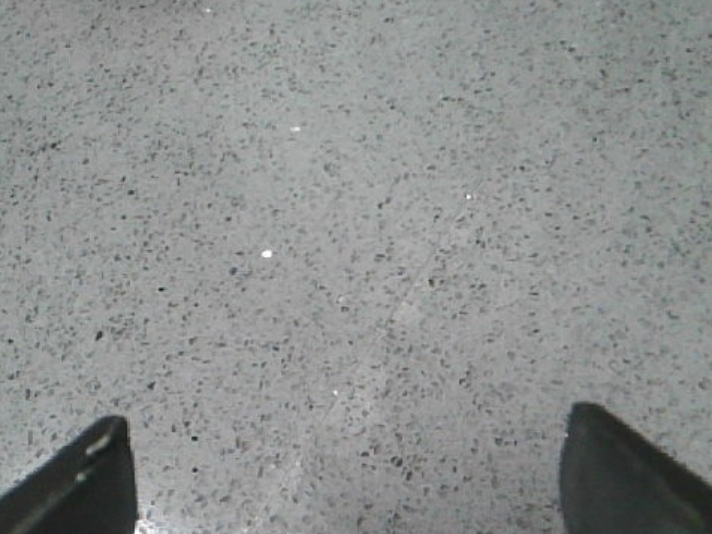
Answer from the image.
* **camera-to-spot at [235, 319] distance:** 274mm
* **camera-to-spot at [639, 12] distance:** 322mm
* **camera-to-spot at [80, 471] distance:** 94mm
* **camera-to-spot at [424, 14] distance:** 332mm
